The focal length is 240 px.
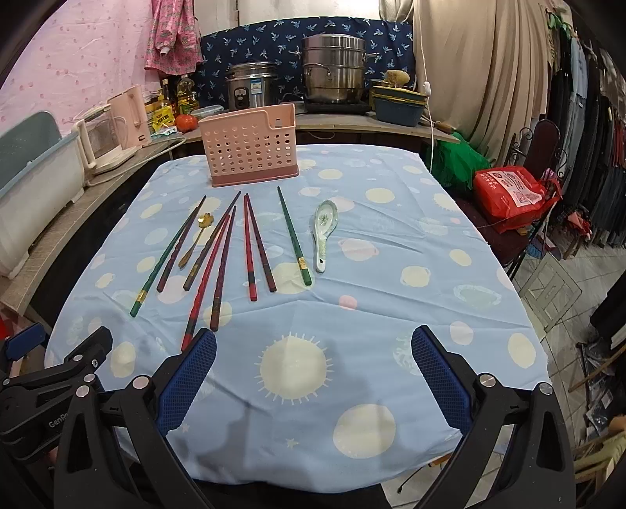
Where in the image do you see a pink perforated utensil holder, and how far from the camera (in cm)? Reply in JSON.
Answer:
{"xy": [250, 147], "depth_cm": 41.4}

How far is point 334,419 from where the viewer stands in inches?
6.55

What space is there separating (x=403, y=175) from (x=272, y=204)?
0.29m

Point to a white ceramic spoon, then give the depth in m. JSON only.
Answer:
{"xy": [323, 233], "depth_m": 0.329}

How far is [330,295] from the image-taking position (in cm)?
25.8

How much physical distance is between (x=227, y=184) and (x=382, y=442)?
1.622 ft

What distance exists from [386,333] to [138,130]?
95.2 cm

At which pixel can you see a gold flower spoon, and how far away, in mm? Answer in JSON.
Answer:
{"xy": [196, 239], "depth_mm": 339}

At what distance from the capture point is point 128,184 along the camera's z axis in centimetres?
59.0

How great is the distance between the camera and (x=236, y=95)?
0.86 metres

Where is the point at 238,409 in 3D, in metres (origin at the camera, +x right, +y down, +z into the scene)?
(-0.065, 0.124, 0.171)

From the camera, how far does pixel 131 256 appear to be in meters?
0.32

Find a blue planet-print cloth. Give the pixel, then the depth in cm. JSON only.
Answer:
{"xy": [391, 274], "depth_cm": 27.7}

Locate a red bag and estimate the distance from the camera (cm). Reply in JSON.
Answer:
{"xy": [509, 192], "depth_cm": 73.8}

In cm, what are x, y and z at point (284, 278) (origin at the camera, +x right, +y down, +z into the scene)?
(-3.5, 1.8, 27.6)

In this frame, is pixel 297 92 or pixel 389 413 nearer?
pixel 389 413

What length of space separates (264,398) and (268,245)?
0.20 metres

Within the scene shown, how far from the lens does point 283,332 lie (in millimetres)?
228

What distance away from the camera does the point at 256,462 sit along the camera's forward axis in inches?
5.43

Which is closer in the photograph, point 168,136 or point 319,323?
point 319,323

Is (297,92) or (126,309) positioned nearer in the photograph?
(126,309)

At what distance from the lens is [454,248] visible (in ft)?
1.01
